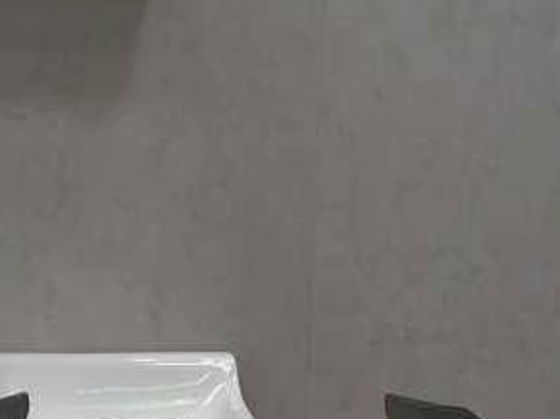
The surface at x=172, y=139 from the surface at x=310, y=102, distance?
a. 32.4 inches b. 18.1 inches c. 10.0 inches d. 5.6 inches
d

Estimate the distance that separates the surface at x=201, y=102 and the surface at x=91, y=143.
a. 4.4 inches b. 9.4 inches
a

Let me know the depth of the surface at x=172, y=139.
a. 28.5 inches b. 17.1 inches c. 10.2 inches d. 47.7 inches
a

Give me the direct distance from the surface at x=10, y=185 to the surface at x=164, y=6.
a. 16.6 inches b. 8.8 inches
b

Give the depth of the surface at x=91, y=143 relative to the camera.
a. 27.7 inches b. 53.5 inches
a

Which is farther out, the surface at x=10, y=185 or the surface at x=455, y=304?
a. the surface at x=10, y=185 b. the surface at x=455, y=304
b

Check whether the distance from the camera to the surface at x=201, y=102 exceeds 20 inches.
a. No b. Yes
b

Give me the depth of the surface at x=310, y=102.
a. 8.6 inches b. 16.0 inches c. 4.6 inches d. 29.8 inches
d

